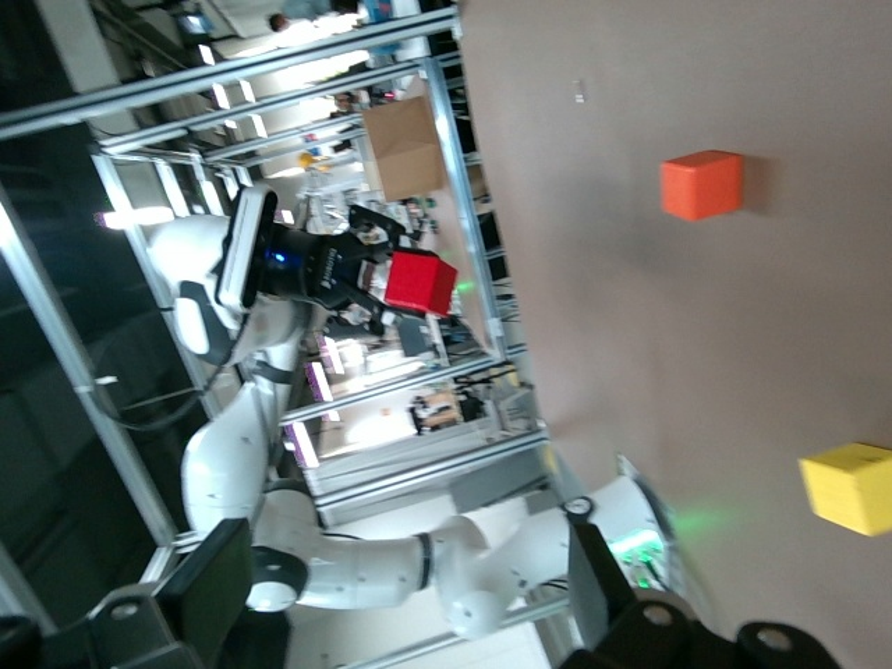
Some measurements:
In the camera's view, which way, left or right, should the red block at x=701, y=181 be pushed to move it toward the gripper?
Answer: Left.
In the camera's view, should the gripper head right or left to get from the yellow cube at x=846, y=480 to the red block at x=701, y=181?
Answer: Left.
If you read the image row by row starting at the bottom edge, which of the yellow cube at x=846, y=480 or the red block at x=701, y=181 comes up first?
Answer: The yellow cube.
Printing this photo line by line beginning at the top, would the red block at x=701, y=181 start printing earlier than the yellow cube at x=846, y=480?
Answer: Yes.
